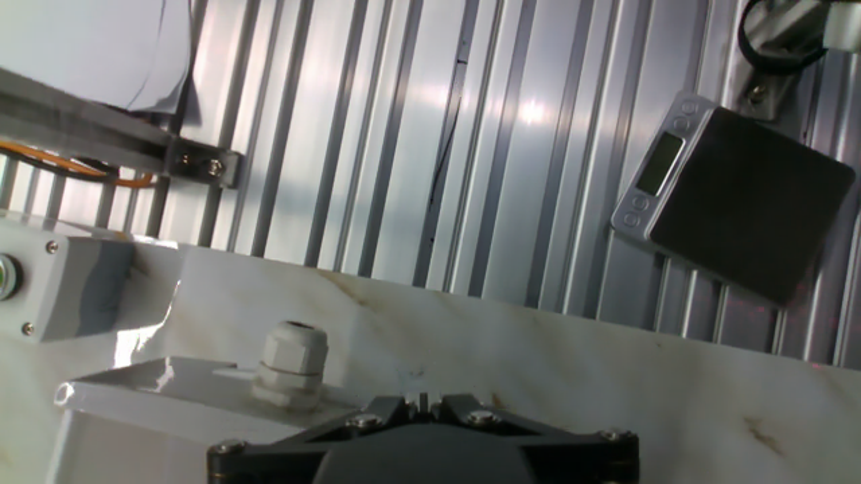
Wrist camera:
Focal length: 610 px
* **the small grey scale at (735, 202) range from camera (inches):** 16
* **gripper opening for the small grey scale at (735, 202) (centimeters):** 12
